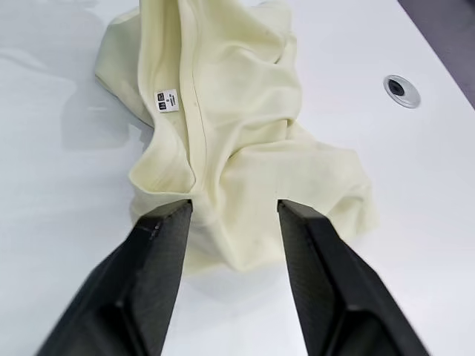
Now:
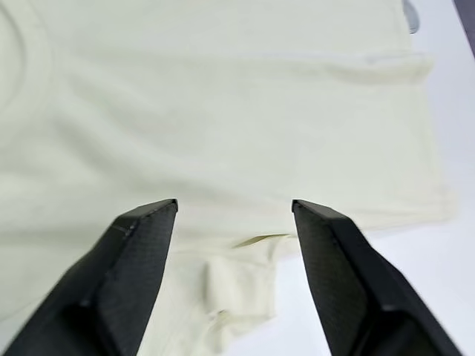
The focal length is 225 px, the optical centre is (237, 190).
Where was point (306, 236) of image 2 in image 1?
on the gripper
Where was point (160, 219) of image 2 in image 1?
on the gripper
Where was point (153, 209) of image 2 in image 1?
on the gripper
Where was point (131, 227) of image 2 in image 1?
on the gripper
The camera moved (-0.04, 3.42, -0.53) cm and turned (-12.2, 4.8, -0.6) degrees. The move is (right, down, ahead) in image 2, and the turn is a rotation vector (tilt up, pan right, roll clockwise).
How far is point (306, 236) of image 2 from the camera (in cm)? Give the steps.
Same point in image 1: it moves with the camera, so can't triangulate
Depth ≈ 8.8 cm
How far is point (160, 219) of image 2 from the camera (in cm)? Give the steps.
Same point in image 1: it moves with the camera, so can't triangulate
Depth ≈ 8.4 cm
